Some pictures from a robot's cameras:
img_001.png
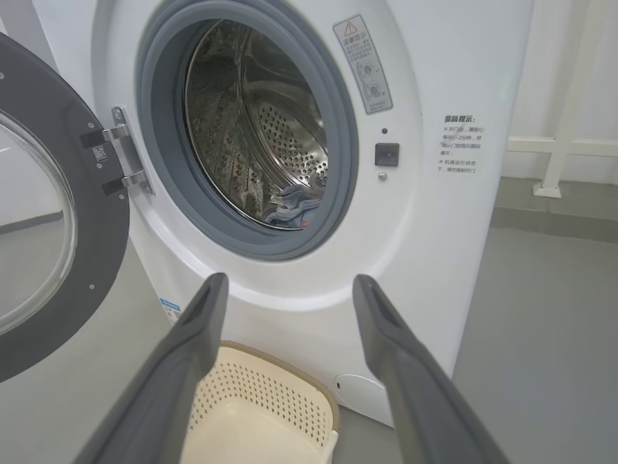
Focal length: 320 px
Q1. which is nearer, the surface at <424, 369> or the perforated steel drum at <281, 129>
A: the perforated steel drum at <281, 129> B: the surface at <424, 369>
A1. B: the surface at <424, 369>

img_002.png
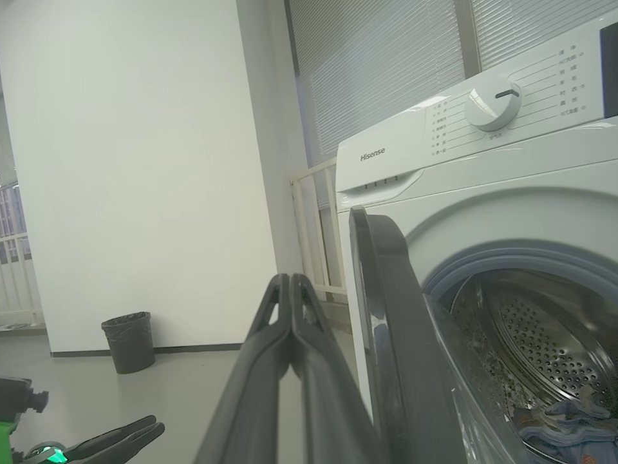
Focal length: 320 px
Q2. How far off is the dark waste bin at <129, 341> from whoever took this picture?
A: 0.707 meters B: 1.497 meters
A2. B: 1.497 meters

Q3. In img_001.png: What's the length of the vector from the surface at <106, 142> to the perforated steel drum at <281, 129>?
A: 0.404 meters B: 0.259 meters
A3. A: 0.404 meters

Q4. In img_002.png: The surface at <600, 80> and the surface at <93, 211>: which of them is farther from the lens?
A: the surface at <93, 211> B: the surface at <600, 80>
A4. A: the surface at <93, 211>

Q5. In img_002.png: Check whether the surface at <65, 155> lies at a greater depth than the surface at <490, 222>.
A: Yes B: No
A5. A: Yes

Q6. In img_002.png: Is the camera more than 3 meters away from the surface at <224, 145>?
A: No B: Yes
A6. A: No

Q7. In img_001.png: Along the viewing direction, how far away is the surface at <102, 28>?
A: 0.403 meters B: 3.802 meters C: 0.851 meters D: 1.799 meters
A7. A: 0.403 meters

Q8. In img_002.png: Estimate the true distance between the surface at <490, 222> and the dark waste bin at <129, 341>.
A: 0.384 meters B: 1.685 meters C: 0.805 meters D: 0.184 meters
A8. B: 1.685 meters

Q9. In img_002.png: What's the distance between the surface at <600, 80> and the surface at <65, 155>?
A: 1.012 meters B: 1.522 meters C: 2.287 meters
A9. C: 2.287 meters

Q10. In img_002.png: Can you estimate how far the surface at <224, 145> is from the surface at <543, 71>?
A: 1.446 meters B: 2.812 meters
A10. A: 1.446 meters

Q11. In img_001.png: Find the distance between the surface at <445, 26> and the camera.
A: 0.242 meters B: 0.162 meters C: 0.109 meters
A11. A: 0.242 meters

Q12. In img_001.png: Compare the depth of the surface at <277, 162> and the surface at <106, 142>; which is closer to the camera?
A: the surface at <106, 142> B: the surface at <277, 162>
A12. A: the surface at <106, 142>

